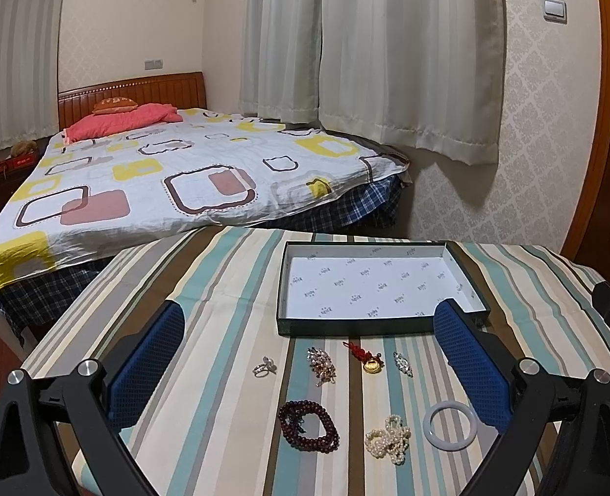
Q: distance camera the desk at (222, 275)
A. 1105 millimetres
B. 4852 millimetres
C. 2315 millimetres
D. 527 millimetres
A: D.
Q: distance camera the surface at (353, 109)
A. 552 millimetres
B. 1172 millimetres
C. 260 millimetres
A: B.
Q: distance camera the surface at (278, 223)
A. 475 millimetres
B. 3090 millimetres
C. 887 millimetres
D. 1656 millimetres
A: C.
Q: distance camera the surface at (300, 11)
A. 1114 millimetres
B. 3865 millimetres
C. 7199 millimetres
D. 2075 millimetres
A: A.
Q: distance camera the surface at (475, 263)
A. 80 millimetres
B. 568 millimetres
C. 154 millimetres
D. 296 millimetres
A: B.
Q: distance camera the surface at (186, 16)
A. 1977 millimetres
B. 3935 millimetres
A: A.
